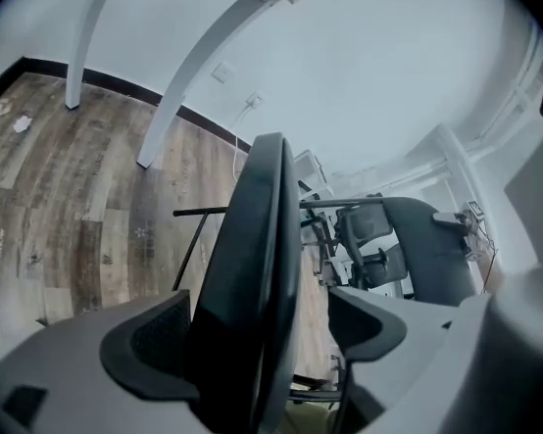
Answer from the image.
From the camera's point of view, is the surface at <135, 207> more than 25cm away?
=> yes
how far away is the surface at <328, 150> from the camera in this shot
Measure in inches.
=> Approximately 54.1in.
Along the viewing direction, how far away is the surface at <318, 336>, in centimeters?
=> It's 117.9cm away.
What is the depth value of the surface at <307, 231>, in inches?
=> Roughly 65.7in.
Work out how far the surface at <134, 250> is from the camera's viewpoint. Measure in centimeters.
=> Looks like 38.9cm.
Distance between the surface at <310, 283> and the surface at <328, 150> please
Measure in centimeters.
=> Somewhere around 133.2cm.
